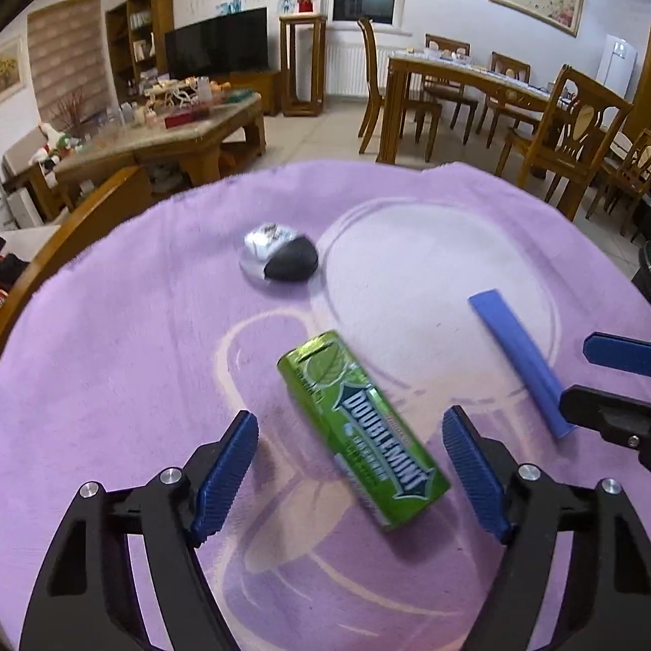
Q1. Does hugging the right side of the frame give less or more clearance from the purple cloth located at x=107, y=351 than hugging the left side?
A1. more

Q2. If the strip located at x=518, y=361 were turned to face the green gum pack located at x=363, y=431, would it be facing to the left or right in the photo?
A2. left

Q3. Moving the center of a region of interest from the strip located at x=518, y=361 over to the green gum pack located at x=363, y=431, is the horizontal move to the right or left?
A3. left

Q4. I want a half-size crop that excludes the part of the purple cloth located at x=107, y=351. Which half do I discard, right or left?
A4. left

